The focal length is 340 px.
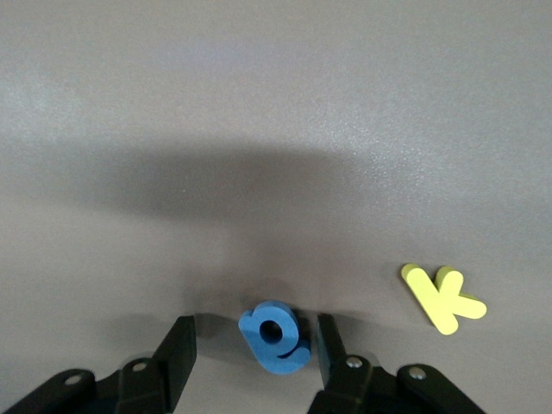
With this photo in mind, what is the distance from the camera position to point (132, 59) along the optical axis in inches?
5.54

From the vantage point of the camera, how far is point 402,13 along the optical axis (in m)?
0.132

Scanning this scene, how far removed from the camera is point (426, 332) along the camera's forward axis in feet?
0.483

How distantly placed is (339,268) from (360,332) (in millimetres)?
31

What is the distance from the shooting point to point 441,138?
13.7 cm

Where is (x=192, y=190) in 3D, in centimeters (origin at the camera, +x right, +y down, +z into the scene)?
(-3.7, -0.8, 14.6)

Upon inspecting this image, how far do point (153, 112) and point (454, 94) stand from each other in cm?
12.6

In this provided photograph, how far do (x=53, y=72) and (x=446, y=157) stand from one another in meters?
0.172

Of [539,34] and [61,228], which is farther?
[61,228]

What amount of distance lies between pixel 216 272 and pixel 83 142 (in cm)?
8.3

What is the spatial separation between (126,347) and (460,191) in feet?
0.546

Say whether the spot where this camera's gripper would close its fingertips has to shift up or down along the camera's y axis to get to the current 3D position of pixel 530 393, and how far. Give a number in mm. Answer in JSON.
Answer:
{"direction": "down", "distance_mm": 23}

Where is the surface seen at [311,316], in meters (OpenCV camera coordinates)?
(0.015, 0.049, 0.150)

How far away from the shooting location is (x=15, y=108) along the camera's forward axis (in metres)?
0.146

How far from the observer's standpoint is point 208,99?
0.141 metres

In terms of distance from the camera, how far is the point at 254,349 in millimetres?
146

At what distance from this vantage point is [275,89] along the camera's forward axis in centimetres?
13.9

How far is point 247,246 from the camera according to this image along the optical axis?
147 mm

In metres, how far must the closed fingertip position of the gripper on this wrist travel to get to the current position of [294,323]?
0.029

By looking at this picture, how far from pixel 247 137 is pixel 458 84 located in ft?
0.291

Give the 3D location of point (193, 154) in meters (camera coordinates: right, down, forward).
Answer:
(-0.036, -0.023, 0.144)

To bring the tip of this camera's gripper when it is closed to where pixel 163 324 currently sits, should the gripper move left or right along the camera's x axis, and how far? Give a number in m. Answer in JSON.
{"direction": "left", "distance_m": 0.042}

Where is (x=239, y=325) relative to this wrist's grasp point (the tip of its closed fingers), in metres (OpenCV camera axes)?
(-0.006, -0.009, -0.018)
